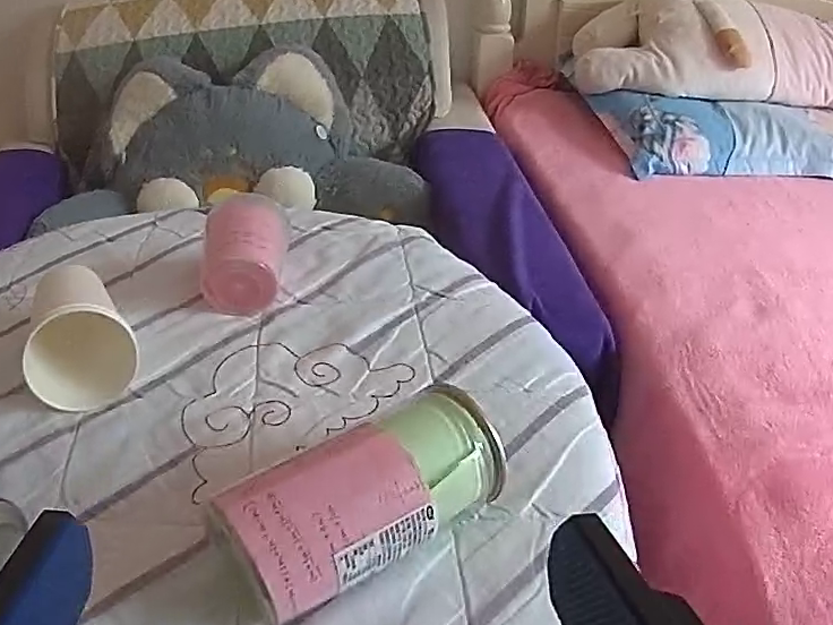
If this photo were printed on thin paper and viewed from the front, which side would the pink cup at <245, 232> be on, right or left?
Left
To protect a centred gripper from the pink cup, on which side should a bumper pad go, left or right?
Left
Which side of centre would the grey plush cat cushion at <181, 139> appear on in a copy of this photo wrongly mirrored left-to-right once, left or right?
Right
